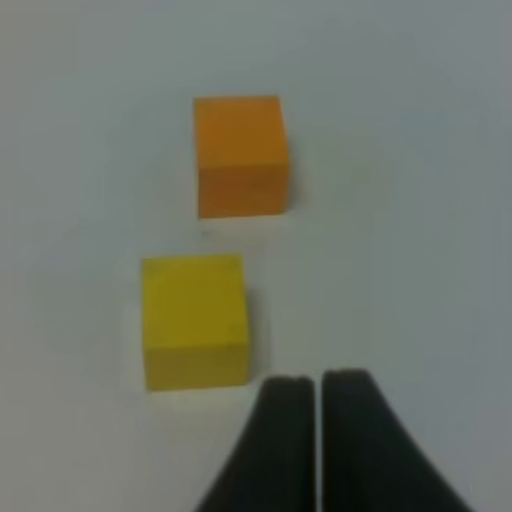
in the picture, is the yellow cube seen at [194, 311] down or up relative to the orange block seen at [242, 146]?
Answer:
down
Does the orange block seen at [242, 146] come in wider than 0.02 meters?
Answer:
yes
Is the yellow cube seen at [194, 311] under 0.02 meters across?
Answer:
no
